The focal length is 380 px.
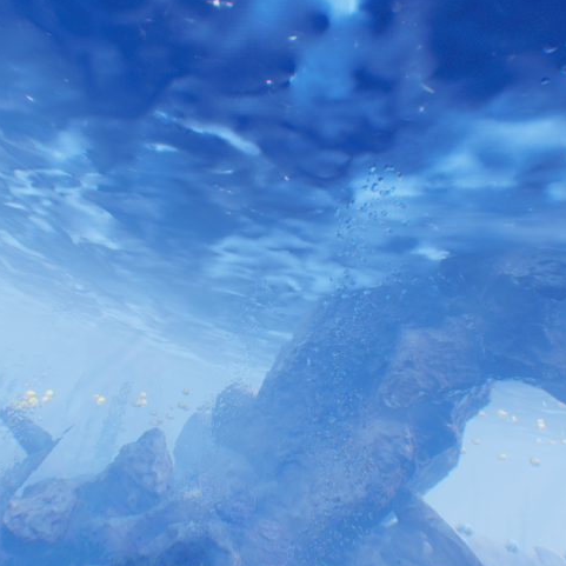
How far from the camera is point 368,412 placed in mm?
14515

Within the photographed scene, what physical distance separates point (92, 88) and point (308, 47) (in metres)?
5.31

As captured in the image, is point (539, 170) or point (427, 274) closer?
point (539, 170)

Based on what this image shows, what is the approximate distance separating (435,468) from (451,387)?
554cm

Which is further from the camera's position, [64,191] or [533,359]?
[64,191]

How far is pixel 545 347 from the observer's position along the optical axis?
11.9m

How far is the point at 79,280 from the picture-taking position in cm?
2477

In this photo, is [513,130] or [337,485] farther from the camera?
[337,485]

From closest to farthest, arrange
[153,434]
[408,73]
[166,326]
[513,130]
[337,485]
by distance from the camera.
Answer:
[408,73]
[513,130]
[337,485]
[153,434]
[166,326]

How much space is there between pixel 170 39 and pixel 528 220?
933 centimetres

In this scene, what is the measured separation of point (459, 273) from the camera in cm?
1234

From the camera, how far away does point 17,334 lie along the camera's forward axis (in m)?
73.8

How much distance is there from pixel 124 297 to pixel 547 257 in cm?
2415

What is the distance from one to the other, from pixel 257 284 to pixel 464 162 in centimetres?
1112

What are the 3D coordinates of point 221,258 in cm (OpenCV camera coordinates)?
(-270, -102, 1634)

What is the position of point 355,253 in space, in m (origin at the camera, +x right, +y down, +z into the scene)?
(2.51, -0.97, 13.53)

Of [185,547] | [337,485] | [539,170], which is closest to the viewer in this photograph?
[539,170]

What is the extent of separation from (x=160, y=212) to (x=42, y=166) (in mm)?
4050

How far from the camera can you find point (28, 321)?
50.6m

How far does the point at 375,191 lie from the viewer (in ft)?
33.8

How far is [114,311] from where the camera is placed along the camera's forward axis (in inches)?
1230

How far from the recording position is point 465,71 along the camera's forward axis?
7005mm

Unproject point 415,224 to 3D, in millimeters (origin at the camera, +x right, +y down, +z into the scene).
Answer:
(3768, -1632, 11256)
